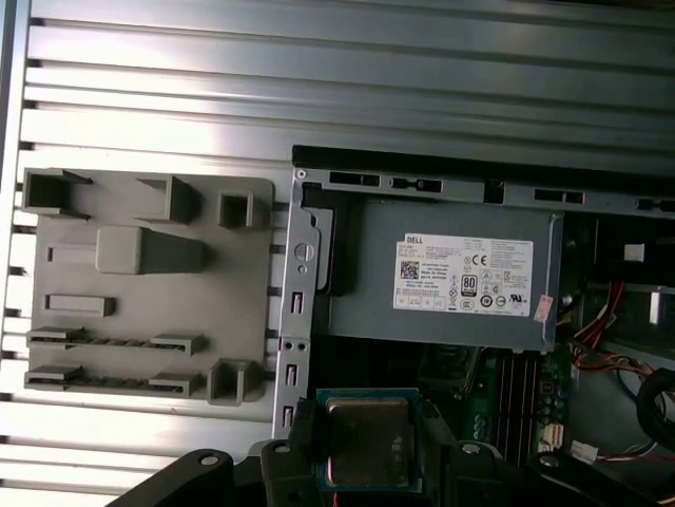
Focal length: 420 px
- If they were exactly equal in size, which would fill less of the frame: the power supply or the cpu?
- The power supply
- Picture a shutter sliding down over the image from the top. Which gets covered first: the power supply or the cpu?
- The power supply
- If the camera turned toward the power supply and badly overshot, from which edge of the view would the power supply leave, left or right?
- Left
